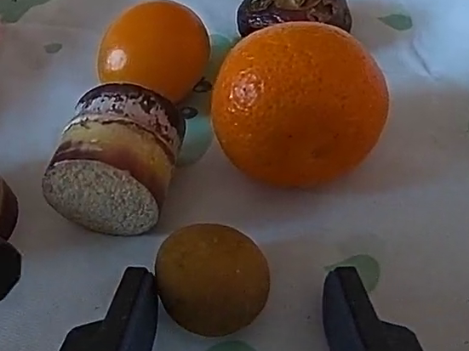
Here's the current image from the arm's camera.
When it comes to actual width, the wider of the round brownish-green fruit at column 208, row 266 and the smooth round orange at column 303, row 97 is the smooth round orange.
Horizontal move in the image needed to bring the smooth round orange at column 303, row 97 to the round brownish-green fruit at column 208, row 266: left.
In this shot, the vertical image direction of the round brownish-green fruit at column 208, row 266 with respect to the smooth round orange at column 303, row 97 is down.
